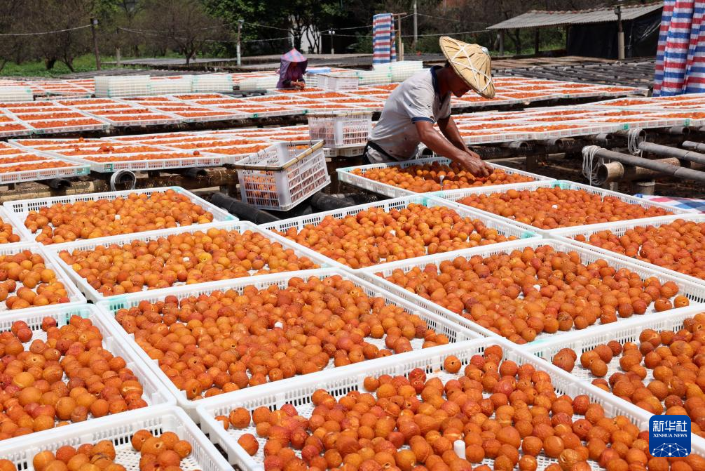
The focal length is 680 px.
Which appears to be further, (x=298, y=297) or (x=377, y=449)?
(x=298, y=297)

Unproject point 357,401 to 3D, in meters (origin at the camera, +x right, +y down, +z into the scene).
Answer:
(0.02, 0.61, 2.52)

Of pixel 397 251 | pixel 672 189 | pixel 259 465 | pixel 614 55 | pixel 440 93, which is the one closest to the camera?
pixel 259 465

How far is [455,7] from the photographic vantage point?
138ft

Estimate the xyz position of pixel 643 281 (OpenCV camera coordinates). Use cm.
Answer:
(160, 25, 375)

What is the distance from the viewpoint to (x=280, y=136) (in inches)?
328

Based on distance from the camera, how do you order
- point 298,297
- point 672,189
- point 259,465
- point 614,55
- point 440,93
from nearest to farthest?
point 259,465 < point 298,297 < point 440,93 < point 672,189 < point 614,55

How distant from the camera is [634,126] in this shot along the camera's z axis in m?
7.86

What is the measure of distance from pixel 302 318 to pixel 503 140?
4.68 m

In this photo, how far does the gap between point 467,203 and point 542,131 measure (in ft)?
9.08

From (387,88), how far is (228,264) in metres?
11.1

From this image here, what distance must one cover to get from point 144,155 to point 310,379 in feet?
15.4

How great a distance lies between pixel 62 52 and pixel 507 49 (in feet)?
84.4

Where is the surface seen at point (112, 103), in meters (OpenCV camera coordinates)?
(-4.48, -2.46, 12.73)

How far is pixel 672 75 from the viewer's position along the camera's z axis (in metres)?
12.4

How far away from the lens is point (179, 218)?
5.11 metres

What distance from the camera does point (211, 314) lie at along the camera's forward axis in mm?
3336

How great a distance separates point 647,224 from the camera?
15.6 feet

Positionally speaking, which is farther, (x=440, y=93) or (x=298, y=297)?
(x=440, y=93)

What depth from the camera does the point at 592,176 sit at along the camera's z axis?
23.1ft

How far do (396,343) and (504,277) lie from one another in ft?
3.51

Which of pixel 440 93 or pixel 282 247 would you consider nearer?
pixel 282 247

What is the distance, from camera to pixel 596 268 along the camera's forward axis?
3.85 meters
